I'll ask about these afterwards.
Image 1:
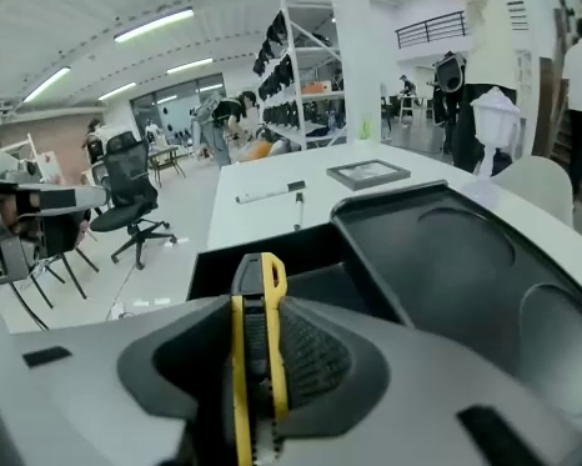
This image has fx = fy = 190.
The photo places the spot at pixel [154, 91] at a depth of 12.0ft.
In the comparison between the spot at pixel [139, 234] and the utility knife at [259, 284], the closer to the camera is the utility knife at [259, 284].
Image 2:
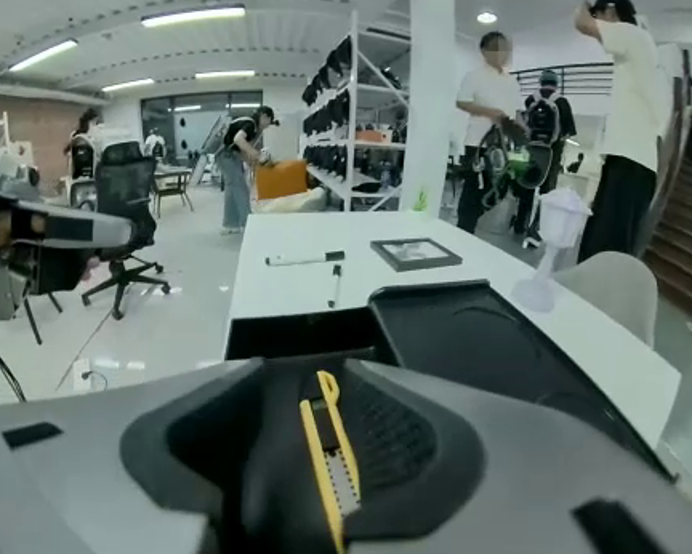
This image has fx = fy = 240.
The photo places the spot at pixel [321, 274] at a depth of 1.3ft.
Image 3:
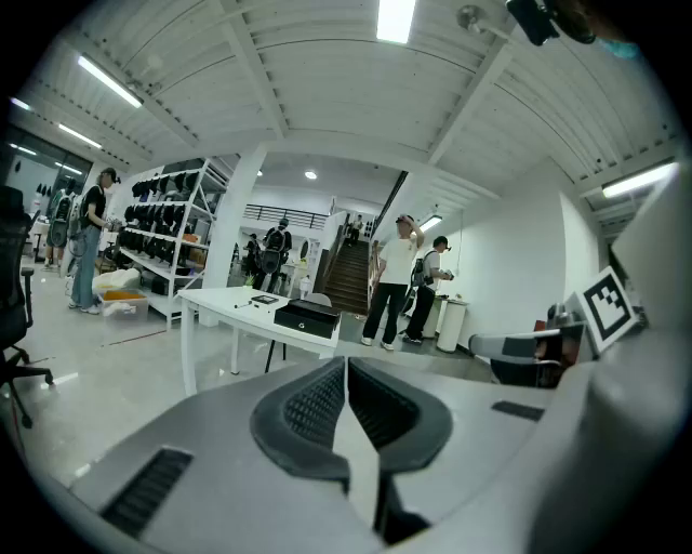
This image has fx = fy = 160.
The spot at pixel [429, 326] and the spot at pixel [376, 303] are 5.0ft apart.
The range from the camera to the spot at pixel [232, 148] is 6.3ft.
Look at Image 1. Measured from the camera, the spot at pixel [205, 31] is 7.8ft away.
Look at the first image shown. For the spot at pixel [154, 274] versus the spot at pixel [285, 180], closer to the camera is the spot at pixel [285, 180].
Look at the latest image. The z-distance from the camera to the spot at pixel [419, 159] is 5.9ft.
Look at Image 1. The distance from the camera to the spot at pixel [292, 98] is 5.2ft.
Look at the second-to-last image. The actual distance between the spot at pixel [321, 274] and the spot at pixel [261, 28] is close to 15.0ft.
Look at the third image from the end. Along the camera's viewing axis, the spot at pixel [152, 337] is 0.2ft out.
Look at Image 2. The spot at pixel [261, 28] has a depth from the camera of 8.2ft.
